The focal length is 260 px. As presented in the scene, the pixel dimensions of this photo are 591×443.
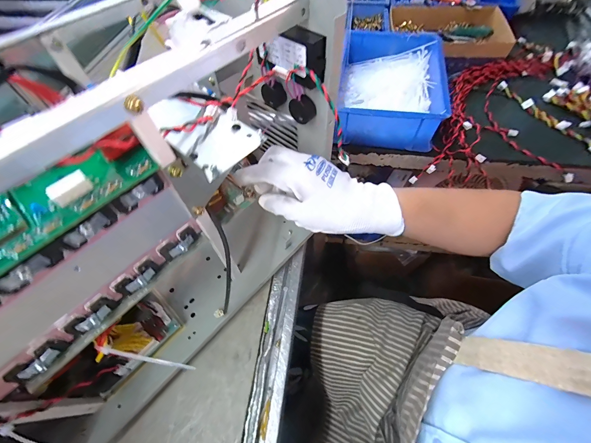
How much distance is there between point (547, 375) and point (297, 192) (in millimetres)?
229

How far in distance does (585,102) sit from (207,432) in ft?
2.898

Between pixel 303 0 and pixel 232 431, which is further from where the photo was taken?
pixel 232 431

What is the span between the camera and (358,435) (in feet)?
1.536

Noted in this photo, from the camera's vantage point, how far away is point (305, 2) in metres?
0.202

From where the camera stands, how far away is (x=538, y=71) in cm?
62.5

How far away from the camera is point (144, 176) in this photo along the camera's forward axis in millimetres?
180

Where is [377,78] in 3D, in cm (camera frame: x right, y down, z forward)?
(17.6, -31.1, 57.7)

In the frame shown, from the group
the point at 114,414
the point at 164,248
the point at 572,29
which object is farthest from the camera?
the point at 572,29

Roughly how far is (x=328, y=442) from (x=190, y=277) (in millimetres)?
426

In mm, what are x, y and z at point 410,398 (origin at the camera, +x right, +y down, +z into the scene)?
(127, 195, 297)

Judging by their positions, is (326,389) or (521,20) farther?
(521,20)

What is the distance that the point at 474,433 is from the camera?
0.687 ft

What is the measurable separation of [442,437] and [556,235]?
20.0 centimetres

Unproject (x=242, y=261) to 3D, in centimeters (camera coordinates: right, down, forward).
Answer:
(-8.3, 6.1, 40.5)

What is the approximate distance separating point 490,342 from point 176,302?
0.366 m

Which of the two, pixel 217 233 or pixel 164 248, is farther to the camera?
pixel 217 233

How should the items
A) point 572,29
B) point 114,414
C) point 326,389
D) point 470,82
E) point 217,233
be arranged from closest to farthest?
point 217,233 < point 114,414 < point 326,389 < point 470,82 < point 572,29

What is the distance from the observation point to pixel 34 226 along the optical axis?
154 millimetres

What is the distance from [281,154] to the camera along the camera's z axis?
0.884 ft

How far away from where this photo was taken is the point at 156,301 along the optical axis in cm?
35.0

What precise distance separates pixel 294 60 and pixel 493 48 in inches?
24.68

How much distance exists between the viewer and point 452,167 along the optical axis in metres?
0.530
